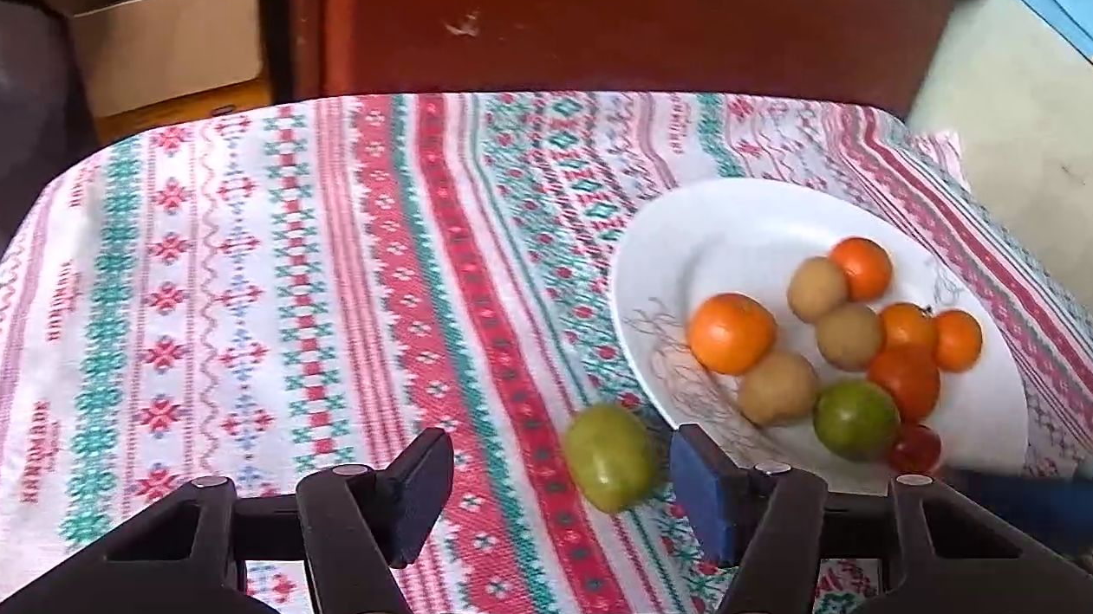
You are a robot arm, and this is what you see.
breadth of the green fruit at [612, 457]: 3.0 centimeters.
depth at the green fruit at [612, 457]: 19.1 centimeters.
